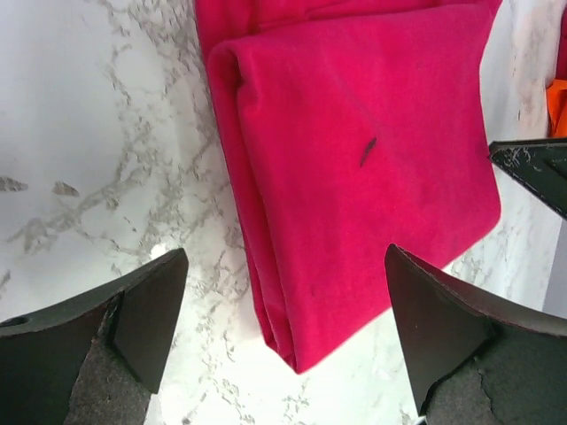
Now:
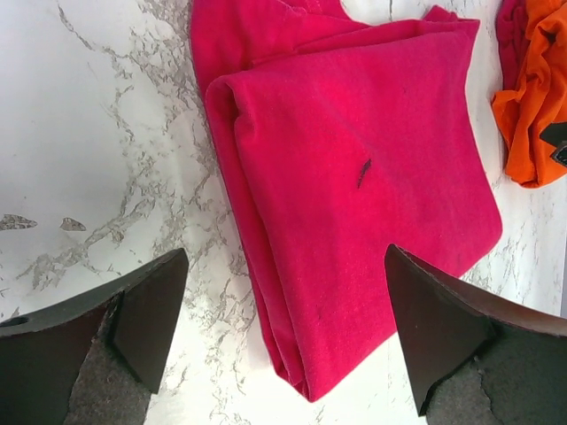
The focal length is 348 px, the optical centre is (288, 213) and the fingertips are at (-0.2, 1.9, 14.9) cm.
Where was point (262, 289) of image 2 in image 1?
[257, 264]
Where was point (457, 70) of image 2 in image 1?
[474, 46]
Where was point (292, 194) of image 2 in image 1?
[293, 170]
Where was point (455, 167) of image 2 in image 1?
[461, 150]
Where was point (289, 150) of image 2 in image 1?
[292, 123]
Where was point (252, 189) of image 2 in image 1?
[252, 162]
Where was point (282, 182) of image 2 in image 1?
[283, 158]
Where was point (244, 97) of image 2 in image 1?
[249, 65]
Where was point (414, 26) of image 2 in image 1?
out of view
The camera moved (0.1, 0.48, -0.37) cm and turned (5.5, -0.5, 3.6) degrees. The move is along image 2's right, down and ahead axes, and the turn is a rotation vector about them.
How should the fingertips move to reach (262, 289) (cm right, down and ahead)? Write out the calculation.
Same point in image 1: (257, 264)
Lens distortion: small
Without the rotation = (257, 264) rotated by (-5.5, 0.5, -3.6) degrees = (264, 300)
Disparity in y = 300 − 289 = 11 px
Pixels from centre = 300 − 213 = 87 px
Depth = (focal length × move down − pixels from centre × move ahead) / disparity = (348 × 0.48 − 87 × (-0.37)) / 11 = (167.04 − (-32.19)) / 11 = 199.23 / 11 = 18.1 cm
Right of the camera = (x − centre x) × depth / focal length = (262 − 288) × 18.1 / 348 = -1.4 cm
Down from the camera = (y − centre y) × depth / focal length = (289 − 213) × 18.1 / 348 = 4.0 cm
From the fingertips = (right, down, depth) − fingertips = (-1.4, 4.0, 18.1) − (-0.2, 1.9, 14.9) = (-1.2, 2.1, 3.2) cm
Between the fingers? no
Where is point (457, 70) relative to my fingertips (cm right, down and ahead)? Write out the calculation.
Same point in image 1: (474, 46)
Lens distortion: small
Without the rotation = (474, 46) rotated by (-5.5, 0.5, -3.6) degrees = (461, 74)
Disparity in x = 461 − 457 = 4 px, too small to triangulate
Estimated depth ≈ 27.3 cm
Right of the camera ≈ 13.4 cm
Down from the camera ≈ -11.4 cm
From the fingertips = (right, down, depth) − fingertips = (13.4, -11.4, 27.3) − (-0.2, 1.9, 14.9) = (13.6, -13.3, 12.4) cm
Between the fingers? no
